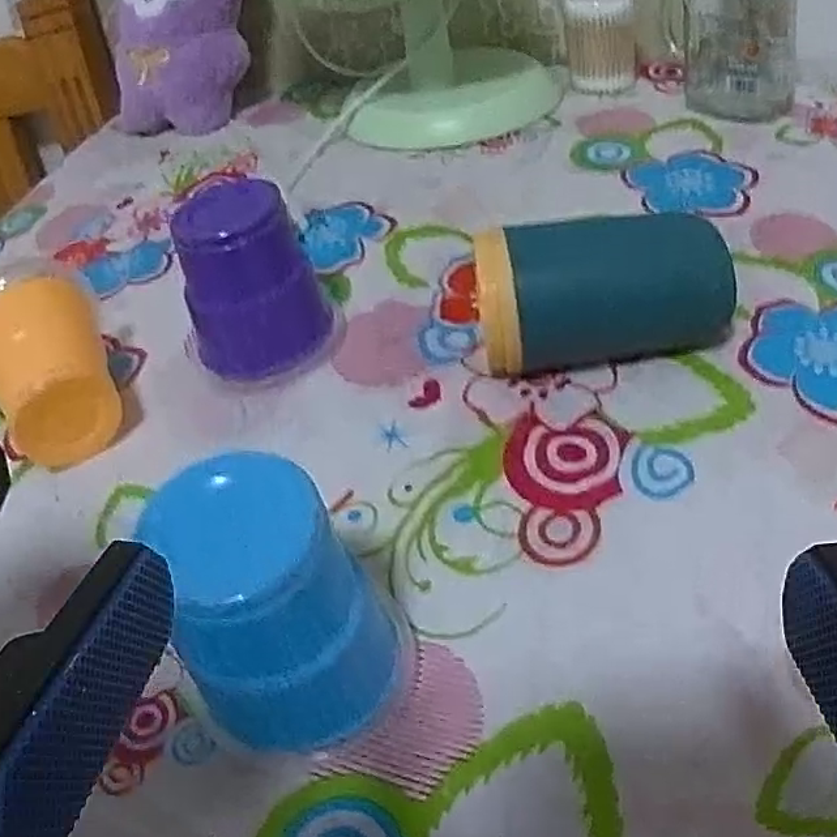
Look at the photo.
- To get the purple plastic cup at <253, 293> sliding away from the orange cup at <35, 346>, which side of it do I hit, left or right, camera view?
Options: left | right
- left
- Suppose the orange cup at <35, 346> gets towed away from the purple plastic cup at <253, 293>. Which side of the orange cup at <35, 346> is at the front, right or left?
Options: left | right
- left
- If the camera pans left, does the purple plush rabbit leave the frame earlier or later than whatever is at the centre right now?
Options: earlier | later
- later
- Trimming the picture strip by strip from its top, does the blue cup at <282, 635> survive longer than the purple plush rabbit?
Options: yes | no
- yes
